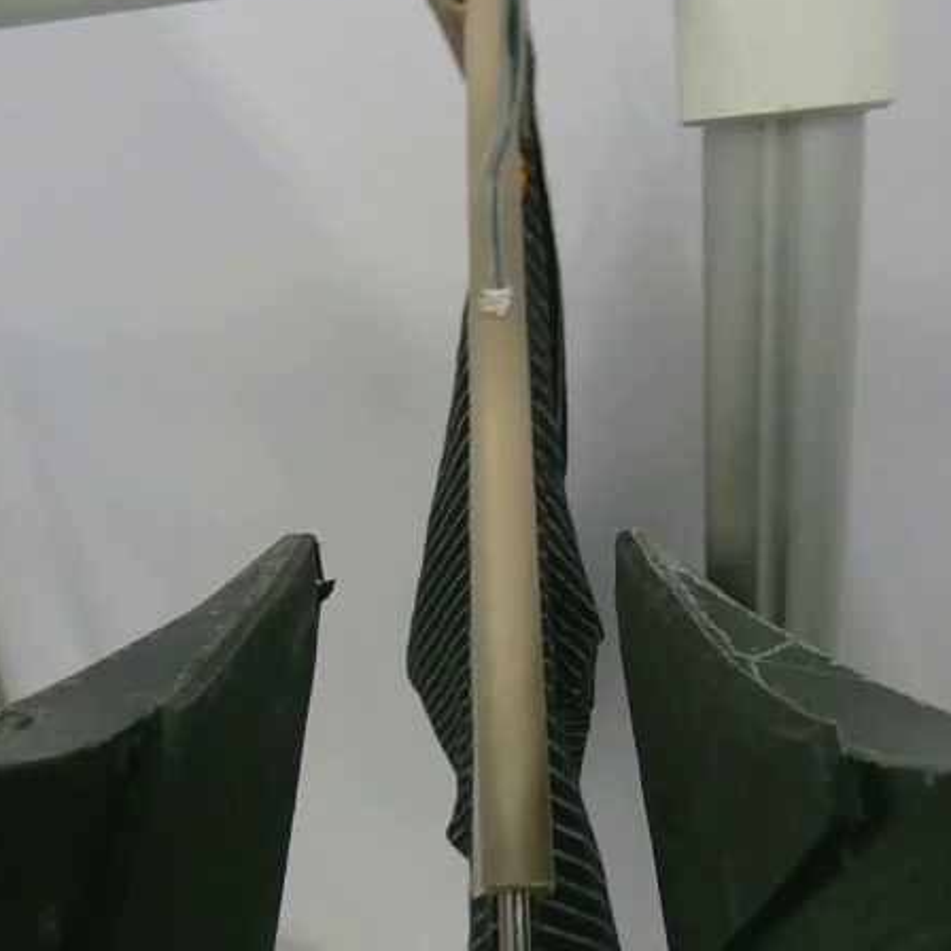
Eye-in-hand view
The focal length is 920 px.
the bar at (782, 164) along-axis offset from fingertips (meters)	0.006
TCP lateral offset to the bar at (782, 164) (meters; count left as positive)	-0.035
